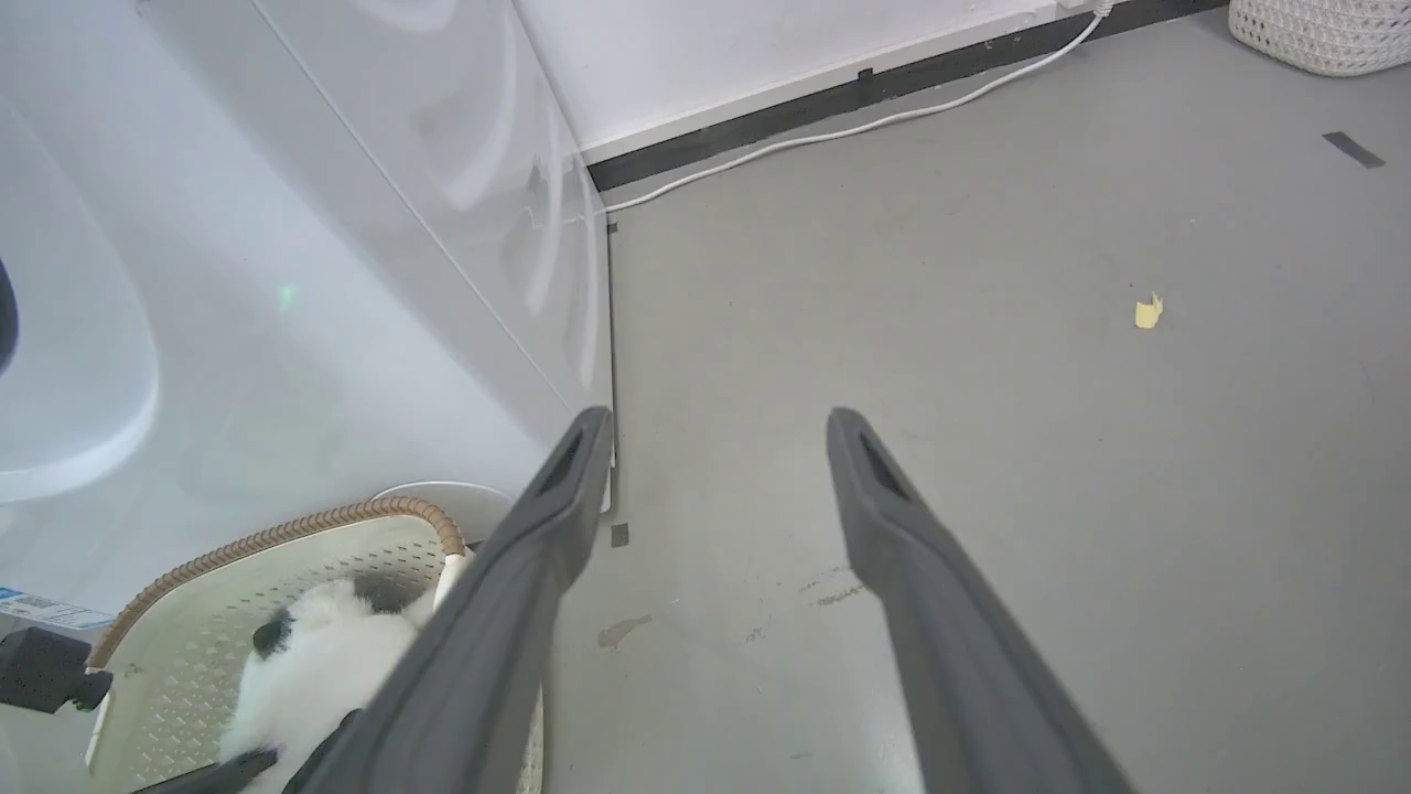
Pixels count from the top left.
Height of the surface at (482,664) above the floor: 37cm
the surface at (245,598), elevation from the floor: 11cm
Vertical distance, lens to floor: 43cm
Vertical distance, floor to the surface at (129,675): 13cm
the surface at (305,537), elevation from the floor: 15cm
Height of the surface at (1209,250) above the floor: 0cm
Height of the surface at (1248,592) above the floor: 0cm
